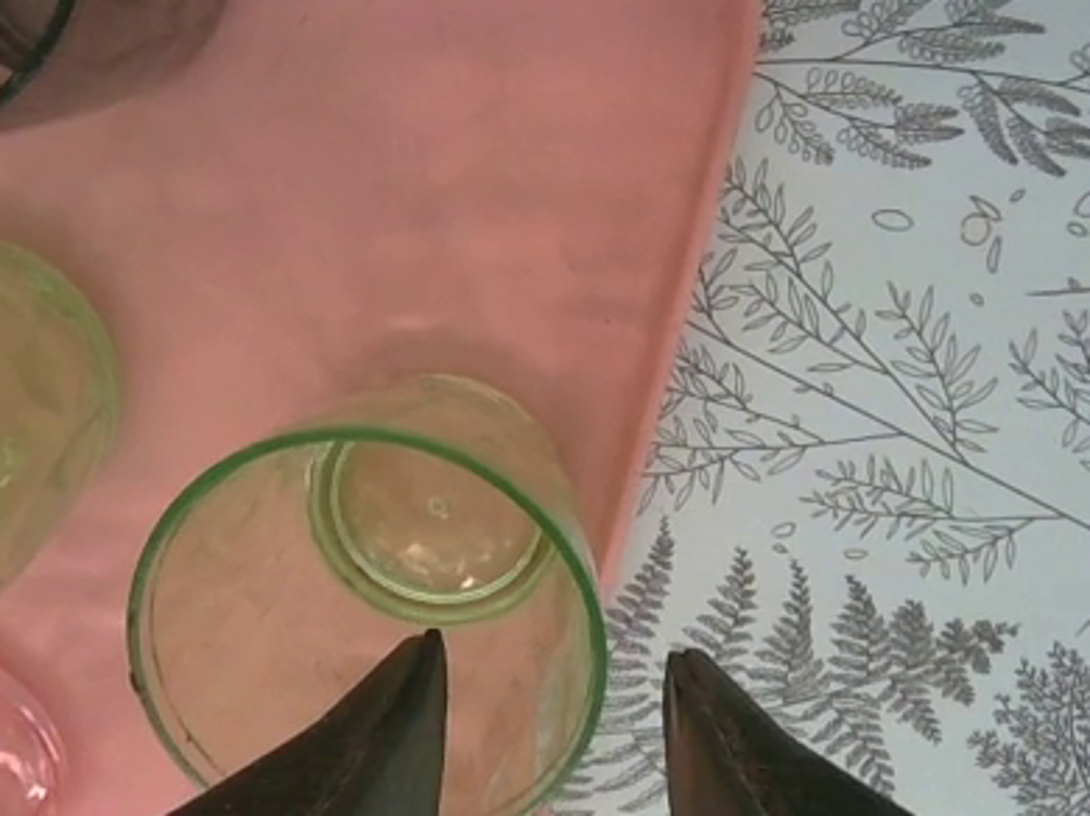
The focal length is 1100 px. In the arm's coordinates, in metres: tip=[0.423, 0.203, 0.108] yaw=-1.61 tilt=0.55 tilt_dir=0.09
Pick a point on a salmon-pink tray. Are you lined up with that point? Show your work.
Salmon-pink tray: at (440, 146)
Going straight down, the gripper lands at: (593, 485)
Gap right in the picture ~ -0.031 m
Gap up in the picture ~ 0.068 m
Picture right, in the arm's axes = (cos(yaw), sin(yaw)) = (cos(-1.61), sin(-1.61)) = (-0.039, -0.999)
Picture up, in the arm's axes = (-sin(yaw), cos(yaw)) = (0.999, -0.039)
Move = gap right * picture right + gap up * picture up = -0.031 * (-0.039, -0.999) + 0.068 * (0.999, -0.039) = (0.069, 0.028) m
New position = tip + move = (0.423, 0.203) + (0.069, 0.028) = (0.492, 0.231) m
Length of the move = sqrt(0.069**2 + 0.028**2) = 0.074 m
Lined up (within 0.02 m)? 0.074 >= 0.02, so no
